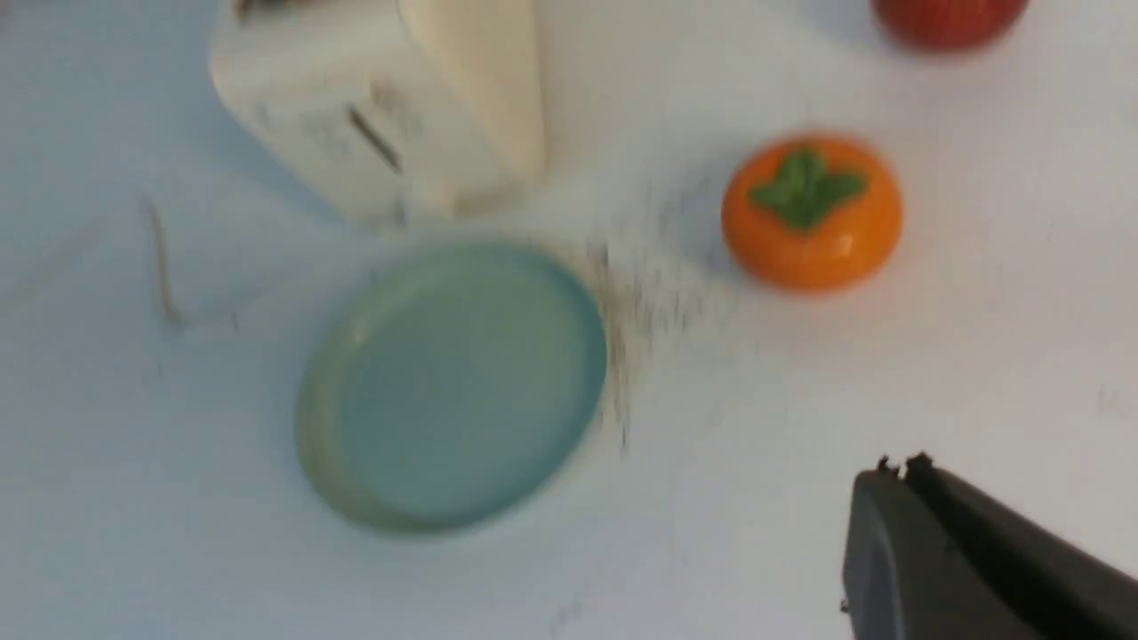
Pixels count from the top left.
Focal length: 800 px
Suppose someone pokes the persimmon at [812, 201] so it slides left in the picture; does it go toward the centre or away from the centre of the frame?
toward the centre

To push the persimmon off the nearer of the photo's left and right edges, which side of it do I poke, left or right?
left

